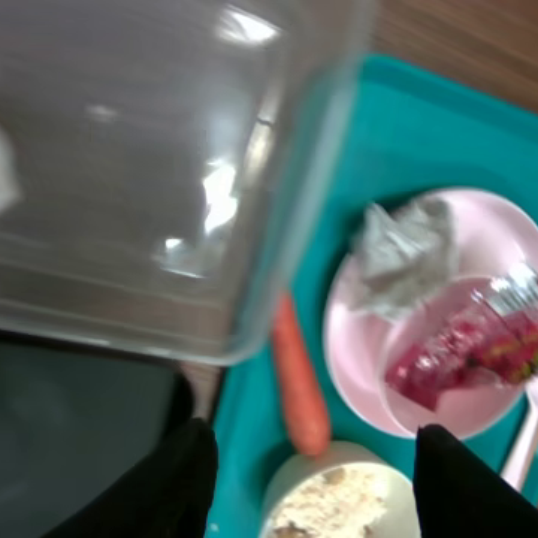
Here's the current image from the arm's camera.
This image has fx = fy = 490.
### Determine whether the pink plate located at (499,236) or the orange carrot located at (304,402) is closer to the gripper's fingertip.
the orange carrot

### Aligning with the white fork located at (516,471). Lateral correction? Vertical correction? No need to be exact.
right by 18 cm, down by 28 cm

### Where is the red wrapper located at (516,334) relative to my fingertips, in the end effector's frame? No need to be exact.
right by 13 cm, down by 11 cm, forward by 20 cm

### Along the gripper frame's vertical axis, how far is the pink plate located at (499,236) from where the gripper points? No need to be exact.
down by 6 cm

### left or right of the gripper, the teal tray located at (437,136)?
right

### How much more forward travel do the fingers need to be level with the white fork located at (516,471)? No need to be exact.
24 cm

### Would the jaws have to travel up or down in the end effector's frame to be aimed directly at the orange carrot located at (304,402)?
down

